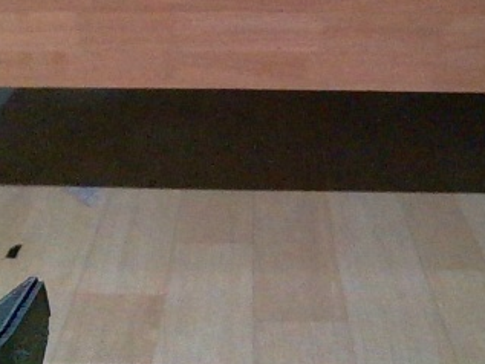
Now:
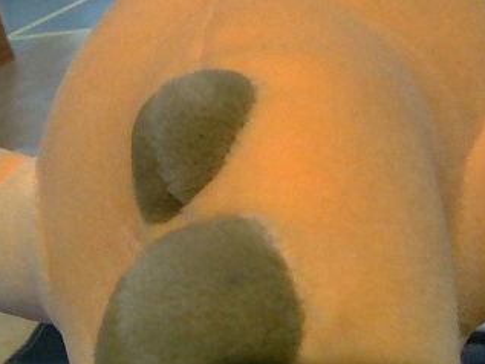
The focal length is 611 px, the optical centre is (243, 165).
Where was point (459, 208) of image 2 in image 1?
out of view
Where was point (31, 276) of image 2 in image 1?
out of view
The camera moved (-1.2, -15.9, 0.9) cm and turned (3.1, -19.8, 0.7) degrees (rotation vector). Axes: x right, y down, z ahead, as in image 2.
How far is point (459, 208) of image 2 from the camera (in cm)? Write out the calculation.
Same point in image 1: out of view, so can't triangulate
Estimated depth ~ 11.2 cm
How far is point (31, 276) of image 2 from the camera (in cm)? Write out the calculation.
Same point in image 1: out of view, so can't triangulate
Estimated depth ~ 13.3 cm
